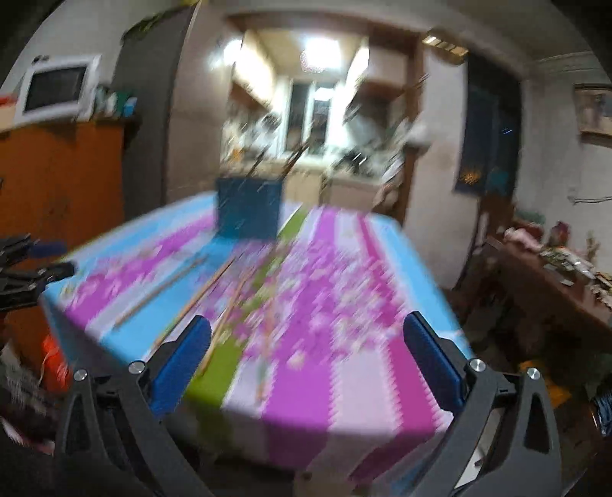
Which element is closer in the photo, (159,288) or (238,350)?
(238,350)

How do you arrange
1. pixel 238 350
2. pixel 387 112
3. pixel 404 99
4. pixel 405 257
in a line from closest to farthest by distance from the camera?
pixel 238 350
pixel 405 257
pixel 404 99
pixel 387 112

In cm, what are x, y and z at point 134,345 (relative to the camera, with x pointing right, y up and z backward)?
(-19.6, -10.5, -19.6)

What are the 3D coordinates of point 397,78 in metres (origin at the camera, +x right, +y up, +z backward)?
(0.729, 1.409, -1.409)

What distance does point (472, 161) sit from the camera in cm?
142.3

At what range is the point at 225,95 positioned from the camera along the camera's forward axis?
3.877 feet

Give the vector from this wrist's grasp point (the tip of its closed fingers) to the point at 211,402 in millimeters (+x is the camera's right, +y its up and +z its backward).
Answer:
(-86, -97, -35)

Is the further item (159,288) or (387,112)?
(387,112)

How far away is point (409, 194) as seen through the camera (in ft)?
4.900

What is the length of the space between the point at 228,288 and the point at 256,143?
358.4 centimetres

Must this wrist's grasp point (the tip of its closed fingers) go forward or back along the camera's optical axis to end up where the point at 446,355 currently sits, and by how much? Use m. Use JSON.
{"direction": "back", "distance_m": 0.058}

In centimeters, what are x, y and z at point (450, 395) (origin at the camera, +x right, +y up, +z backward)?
(4.9, -4.9, -5.8)

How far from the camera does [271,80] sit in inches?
106.66

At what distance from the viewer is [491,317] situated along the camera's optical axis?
1379 mm

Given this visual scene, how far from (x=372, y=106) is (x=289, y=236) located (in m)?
2.240

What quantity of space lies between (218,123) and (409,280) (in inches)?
54.71

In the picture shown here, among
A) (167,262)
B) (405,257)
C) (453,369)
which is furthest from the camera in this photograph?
(405,257)

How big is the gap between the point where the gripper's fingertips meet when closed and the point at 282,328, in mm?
157

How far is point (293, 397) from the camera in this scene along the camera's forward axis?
0.186 metres

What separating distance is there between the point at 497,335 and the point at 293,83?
161.32 inches

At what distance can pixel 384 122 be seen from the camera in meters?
2.105

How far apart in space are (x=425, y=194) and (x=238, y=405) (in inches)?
66.81

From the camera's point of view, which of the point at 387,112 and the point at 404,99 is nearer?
the point at 404,99

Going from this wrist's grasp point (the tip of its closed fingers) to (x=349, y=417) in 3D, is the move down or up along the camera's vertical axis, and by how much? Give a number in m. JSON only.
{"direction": "down", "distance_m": 0.110}

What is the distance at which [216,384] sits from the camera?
18.4cm

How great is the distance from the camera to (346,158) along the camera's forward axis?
2274 millimetres

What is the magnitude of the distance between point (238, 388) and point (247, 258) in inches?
10.79
